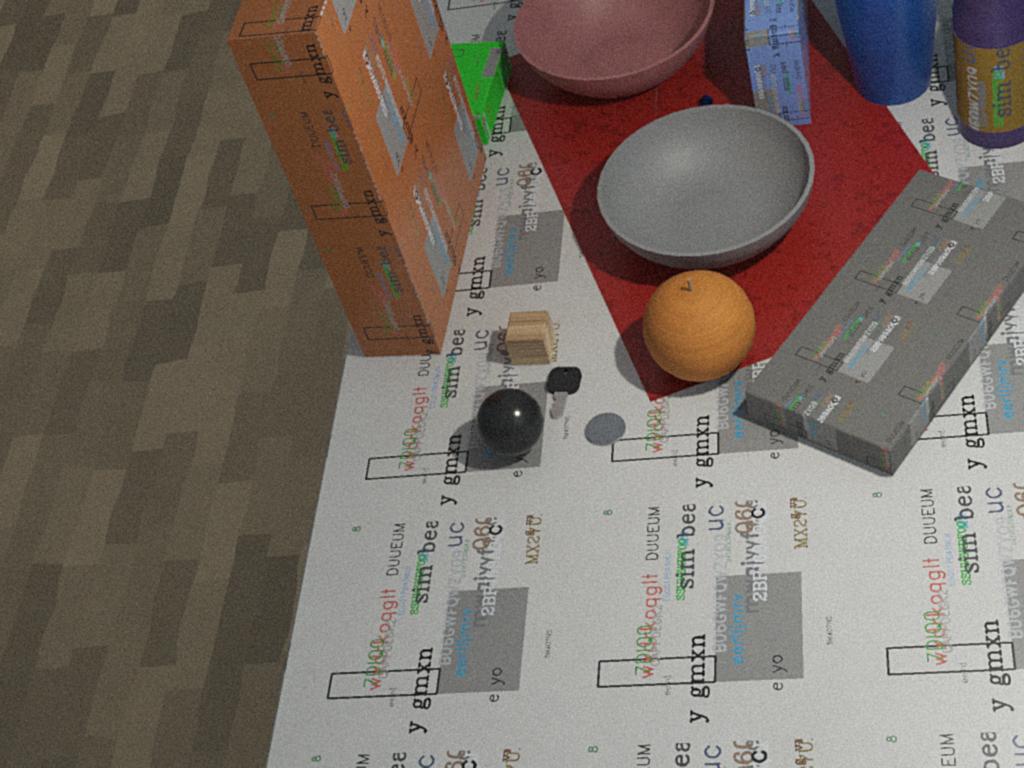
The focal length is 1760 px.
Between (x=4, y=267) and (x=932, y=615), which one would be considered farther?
(x=4, y=267)

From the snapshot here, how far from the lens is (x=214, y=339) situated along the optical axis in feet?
8.378

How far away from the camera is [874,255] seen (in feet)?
3.670

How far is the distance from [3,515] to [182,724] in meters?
0.481

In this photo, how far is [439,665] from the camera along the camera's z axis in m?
1.022

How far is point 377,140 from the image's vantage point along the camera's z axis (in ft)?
3.524

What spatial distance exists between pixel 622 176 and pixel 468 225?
11.8 centimetres

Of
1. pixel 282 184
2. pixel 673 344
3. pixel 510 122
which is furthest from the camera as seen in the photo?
pixel 282 184

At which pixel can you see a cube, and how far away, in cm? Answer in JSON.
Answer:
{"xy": [530, 337], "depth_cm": 114.0}

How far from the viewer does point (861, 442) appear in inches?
40.54

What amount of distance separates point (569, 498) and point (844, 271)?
0.750ft

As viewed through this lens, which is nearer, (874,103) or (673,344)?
(673,344)

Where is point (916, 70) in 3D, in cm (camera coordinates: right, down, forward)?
(28.0, -21.7, 121.8)

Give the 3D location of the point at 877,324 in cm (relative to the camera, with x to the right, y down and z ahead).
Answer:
(22.5, -3.7, 108.1)

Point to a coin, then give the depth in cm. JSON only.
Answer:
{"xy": [605, 429], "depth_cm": 110.6}

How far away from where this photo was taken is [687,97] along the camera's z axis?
1.298 meters

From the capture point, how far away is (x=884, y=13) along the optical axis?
1170 mm

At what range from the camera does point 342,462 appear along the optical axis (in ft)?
3.744

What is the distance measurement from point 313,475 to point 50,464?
1.322ft
